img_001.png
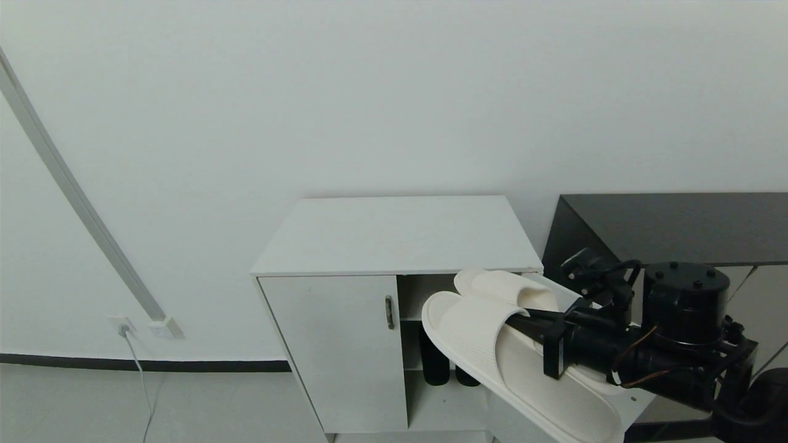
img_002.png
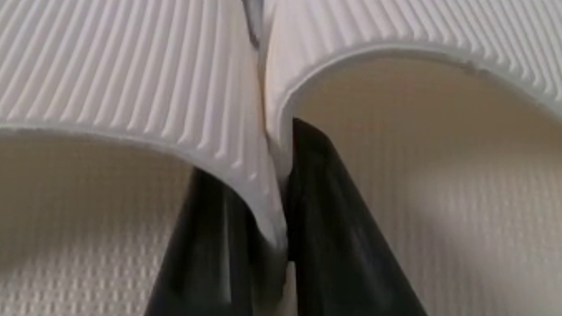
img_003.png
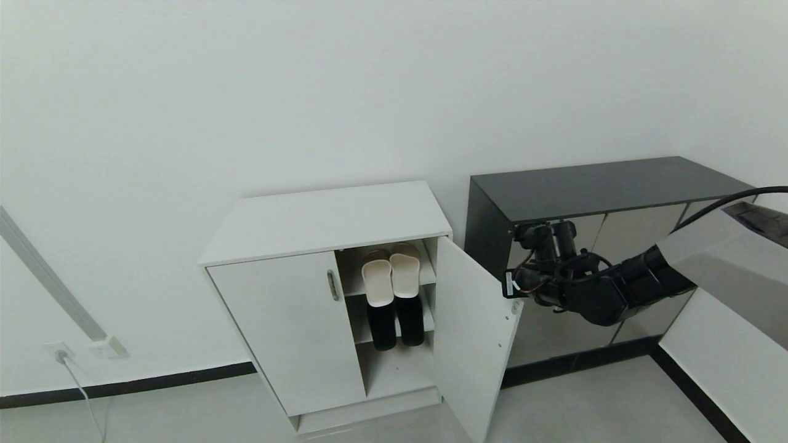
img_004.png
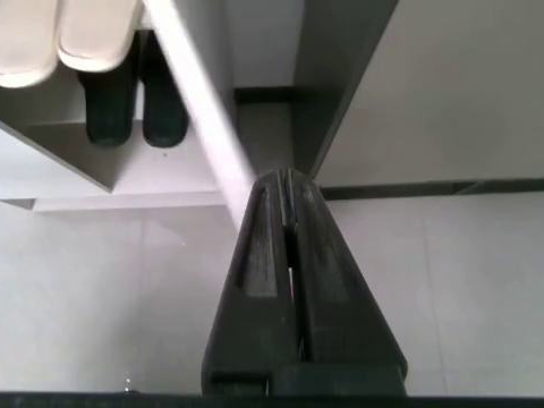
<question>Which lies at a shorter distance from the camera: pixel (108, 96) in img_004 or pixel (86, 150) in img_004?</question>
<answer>Pixel (108, 96) in img_004.</answer>
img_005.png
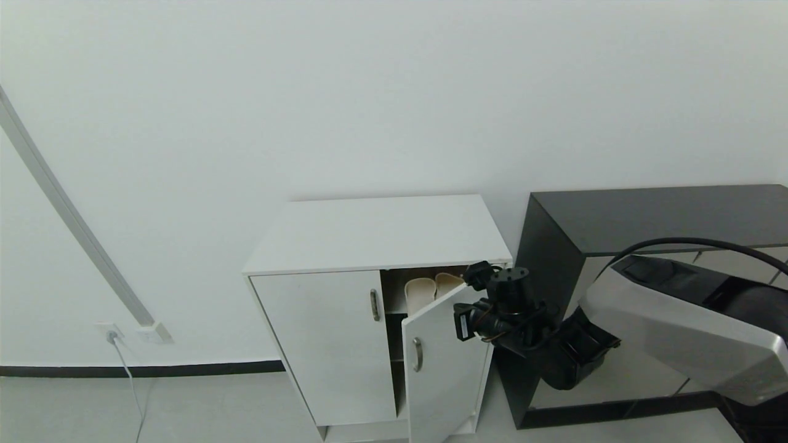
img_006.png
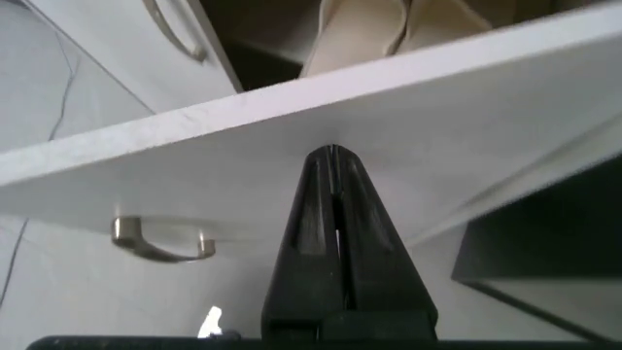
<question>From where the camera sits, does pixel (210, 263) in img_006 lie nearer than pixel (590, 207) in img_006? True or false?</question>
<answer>False.</answer>
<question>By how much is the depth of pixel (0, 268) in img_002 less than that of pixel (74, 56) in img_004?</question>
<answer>190mm.</answer>
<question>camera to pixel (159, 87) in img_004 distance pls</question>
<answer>621mm.</answer>
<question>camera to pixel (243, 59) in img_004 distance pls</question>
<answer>900mm.</answer>
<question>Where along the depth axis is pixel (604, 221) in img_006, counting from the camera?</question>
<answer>412mm.</answer>
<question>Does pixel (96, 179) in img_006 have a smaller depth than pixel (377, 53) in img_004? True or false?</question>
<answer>True.</answer>
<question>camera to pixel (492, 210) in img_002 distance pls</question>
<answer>199mm.</answer>
